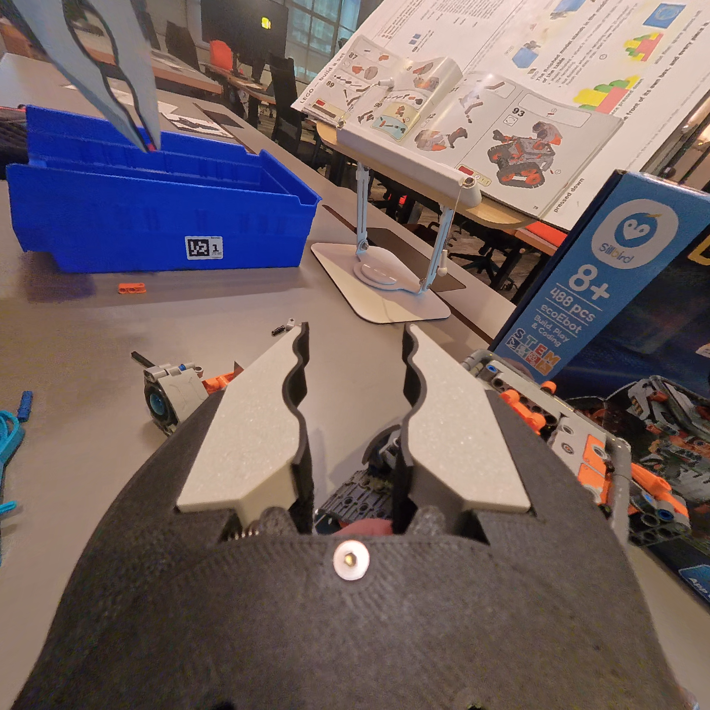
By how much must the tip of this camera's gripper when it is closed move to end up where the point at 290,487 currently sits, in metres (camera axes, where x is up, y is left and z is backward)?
(-0.046, 0.016, 0.082)

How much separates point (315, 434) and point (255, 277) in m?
0.248

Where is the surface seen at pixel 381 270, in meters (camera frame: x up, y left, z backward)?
(0.139, -0.044, -0.491)

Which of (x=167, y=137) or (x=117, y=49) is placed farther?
(x=167, y=137)

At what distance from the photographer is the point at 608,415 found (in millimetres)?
249

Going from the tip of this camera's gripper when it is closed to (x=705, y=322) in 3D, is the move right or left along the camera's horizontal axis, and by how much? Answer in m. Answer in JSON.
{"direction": "right", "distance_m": 0.226}

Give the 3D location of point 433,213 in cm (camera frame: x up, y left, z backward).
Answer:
(164.8, -90.9, -346.2)

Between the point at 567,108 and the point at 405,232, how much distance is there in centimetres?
41.7

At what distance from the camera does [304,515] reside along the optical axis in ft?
0.656

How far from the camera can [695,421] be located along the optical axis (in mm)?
207

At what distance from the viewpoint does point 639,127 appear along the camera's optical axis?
282 mm

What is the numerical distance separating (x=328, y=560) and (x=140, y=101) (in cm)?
31.4

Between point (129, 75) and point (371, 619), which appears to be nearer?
point (371, 619)

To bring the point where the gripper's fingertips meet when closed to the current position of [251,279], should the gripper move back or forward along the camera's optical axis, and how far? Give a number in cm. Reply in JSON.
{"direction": "forward", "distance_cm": 24.0}

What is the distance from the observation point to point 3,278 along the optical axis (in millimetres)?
281

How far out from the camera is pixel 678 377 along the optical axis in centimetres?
20.9

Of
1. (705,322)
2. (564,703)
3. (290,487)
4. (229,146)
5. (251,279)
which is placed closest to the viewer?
(564,703)

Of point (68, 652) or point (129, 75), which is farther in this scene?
point (129, 75)

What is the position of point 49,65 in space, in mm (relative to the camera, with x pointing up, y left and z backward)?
(1081, 1140, -1112)

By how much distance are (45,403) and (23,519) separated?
0.082 m

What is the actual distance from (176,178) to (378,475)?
0.515m

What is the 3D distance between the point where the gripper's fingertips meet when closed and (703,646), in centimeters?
32.8

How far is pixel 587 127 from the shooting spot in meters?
0.296

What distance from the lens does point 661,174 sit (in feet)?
7.883

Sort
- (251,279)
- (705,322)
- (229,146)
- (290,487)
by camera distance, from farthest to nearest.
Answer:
(229,146) → (251,279) → (705,322) → (290,487)

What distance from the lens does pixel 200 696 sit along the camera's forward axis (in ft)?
0.121

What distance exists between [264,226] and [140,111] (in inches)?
6.32
